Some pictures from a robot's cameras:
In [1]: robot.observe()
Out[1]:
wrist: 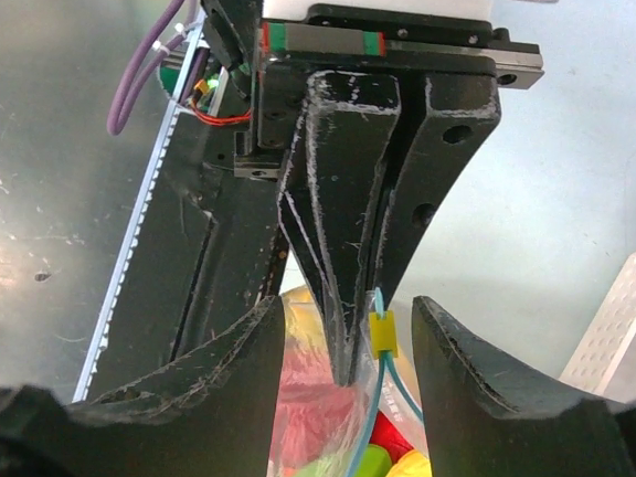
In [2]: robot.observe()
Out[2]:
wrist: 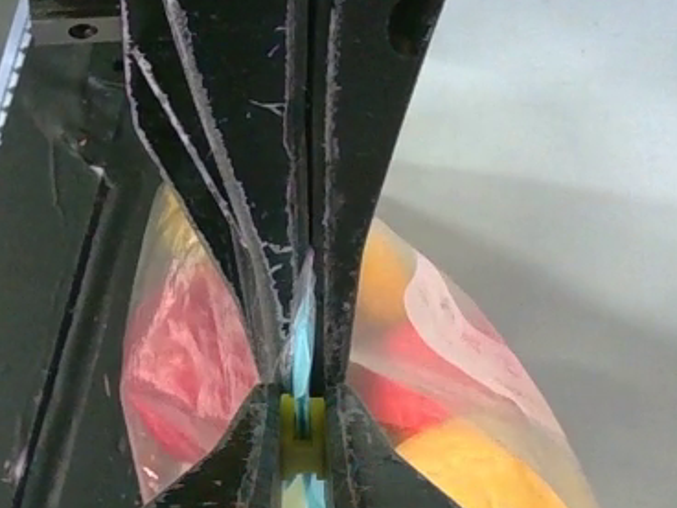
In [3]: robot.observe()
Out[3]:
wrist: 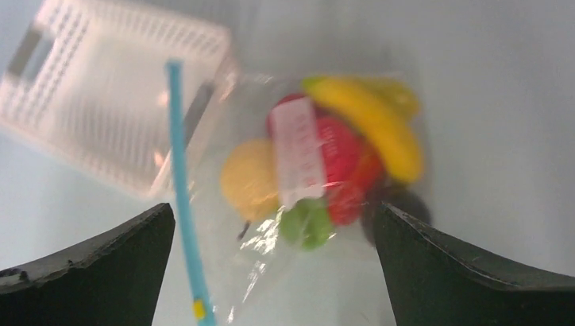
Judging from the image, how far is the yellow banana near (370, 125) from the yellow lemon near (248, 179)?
12.3 centimetres
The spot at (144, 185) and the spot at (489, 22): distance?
44.4 centimetres
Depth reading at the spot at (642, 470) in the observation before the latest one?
37.4 centimetres
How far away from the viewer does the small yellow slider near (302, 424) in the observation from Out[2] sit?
13.3 centimetres
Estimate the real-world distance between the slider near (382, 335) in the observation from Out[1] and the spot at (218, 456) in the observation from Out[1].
10.2 centimetres
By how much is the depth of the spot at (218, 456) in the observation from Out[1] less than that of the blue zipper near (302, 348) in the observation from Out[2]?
7.1 centimetres
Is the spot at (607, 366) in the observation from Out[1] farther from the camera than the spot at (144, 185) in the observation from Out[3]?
No
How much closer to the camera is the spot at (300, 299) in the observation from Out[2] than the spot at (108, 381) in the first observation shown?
25.9 centimetres
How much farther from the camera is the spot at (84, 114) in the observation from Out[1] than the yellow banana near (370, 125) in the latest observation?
14.0 centimetres
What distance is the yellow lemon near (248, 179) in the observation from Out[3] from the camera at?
32.2 centimetres
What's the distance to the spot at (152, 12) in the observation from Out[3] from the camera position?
40.6 centimetres
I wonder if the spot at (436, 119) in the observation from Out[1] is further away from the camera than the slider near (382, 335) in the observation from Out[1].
No
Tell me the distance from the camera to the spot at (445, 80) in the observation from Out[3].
40.1 centimetres
